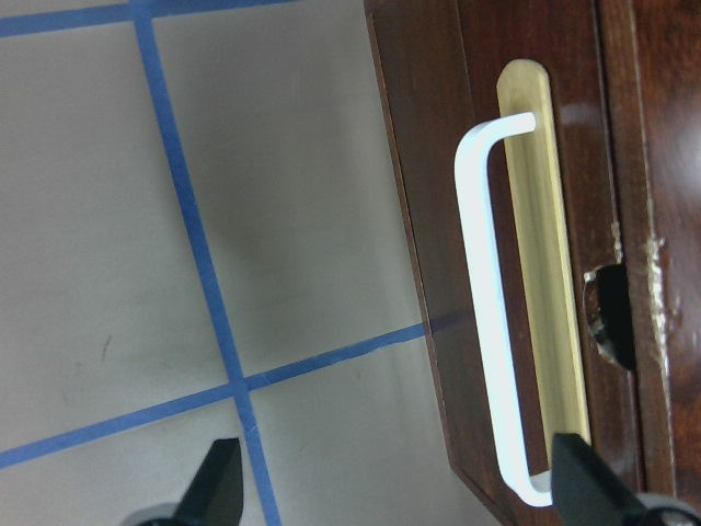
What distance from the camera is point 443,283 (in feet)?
1.079

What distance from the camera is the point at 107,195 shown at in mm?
304

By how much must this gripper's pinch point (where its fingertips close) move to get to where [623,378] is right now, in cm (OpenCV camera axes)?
(8.7, -1.6, 2.7)

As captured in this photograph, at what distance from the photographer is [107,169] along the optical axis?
0.302 metres

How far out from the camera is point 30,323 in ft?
0.986

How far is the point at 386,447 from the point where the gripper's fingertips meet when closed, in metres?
0.236

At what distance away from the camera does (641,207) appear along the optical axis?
16.2cm

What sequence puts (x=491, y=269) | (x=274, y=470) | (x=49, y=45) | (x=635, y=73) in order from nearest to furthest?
1. (x=635, y=73)
2. (x=491, y=269)
3. (x=49, y=45)
4. (x=274, y=470)

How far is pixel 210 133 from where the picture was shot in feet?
1.040

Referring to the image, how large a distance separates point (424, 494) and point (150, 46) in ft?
1.209

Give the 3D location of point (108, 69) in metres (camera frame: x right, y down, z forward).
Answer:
(-0.143, -0.114, 0.296)

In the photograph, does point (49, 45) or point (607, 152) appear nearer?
point (607, 152)

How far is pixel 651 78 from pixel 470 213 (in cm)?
7.3

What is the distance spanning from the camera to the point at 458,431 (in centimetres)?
36.7

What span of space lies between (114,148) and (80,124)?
0.022m

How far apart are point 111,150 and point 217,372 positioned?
0.502 ft

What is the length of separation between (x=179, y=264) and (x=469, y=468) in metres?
0.245

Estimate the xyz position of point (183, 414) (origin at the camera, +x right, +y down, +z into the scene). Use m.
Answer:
(-0.112, 0.098, 0.334)

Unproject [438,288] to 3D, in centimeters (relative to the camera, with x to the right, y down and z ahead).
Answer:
(5.6, 1.6, 33.6)

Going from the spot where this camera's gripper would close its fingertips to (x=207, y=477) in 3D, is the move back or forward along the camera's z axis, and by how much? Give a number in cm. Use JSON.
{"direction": "back", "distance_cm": 3.7}

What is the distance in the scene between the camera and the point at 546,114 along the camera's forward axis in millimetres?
187

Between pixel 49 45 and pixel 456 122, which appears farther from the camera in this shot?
pixel 49 45

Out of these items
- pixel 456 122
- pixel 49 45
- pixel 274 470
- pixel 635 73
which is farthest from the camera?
pixel 274 470

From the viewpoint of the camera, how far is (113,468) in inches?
12.79

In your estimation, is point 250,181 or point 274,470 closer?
point 250,181

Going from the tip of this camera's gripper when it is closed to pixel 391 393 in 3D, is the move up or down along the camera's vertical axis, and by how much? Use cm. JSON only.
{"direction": "down", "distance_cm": 3.8}

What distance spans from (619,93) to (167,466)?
329 mm
